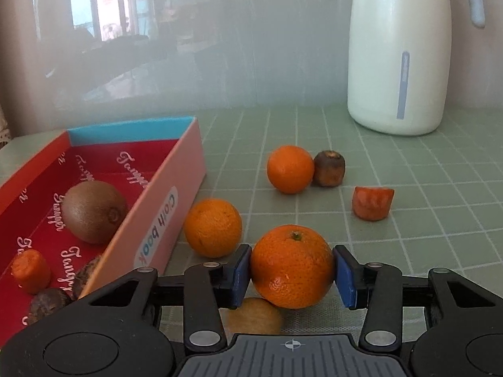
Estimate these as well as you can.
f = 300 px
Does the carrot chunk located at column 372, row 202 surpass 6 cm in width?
no

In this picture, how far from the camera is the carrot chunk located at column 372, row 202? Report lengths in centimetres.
20.7 cm

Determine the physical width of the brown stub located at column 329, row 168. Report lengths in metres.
0.026 m

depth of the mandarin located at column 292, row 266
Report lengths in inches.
4.7 in

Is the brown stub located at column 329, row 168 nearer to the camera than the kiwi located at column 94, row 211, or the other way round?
the kiwi

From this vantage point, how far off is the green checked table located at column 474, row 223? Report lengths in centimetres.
20.5 cm

